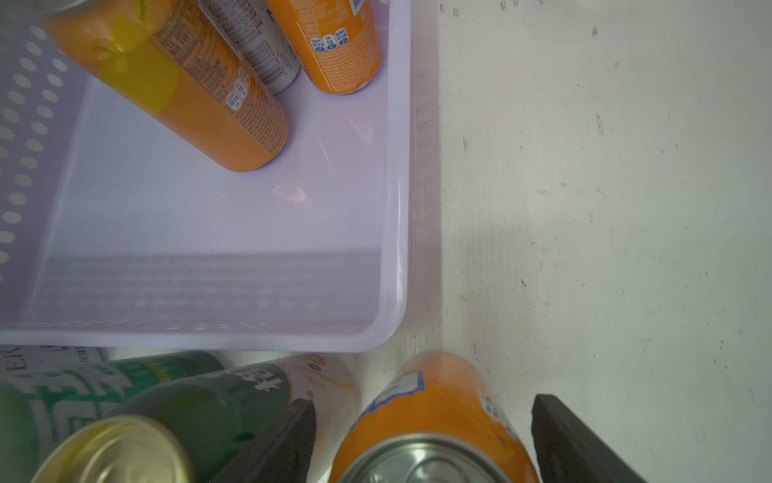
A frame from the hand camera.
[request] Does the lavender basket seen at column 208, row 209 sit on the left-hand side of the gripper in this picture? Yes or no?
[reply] yes
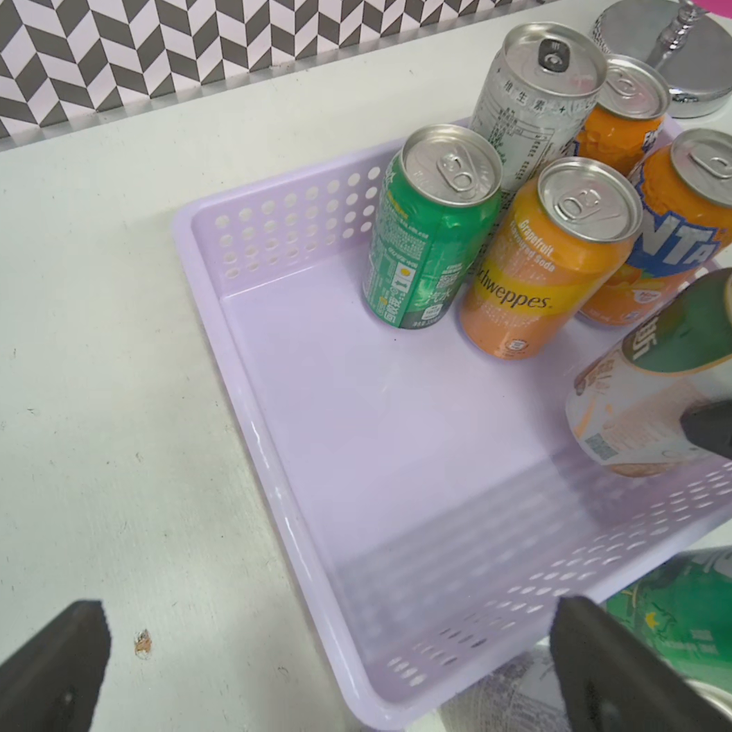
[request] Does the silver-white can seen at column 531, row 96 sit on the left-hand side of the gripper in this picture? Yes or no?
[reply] no
